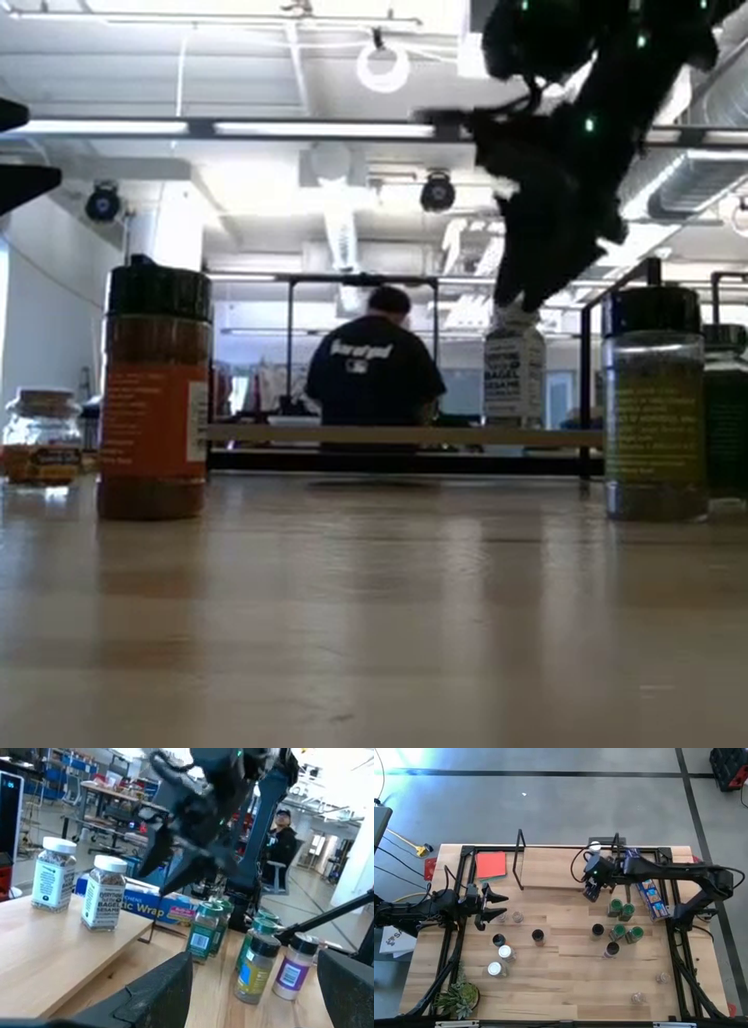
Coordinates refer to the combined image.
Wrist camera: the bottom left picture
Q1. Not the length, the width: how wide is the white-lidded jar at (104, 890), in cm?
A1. Maybe 5.5 centimeters.

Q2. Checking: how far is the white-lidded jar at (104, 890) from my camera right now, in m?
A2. Looks like 0.429 meters.

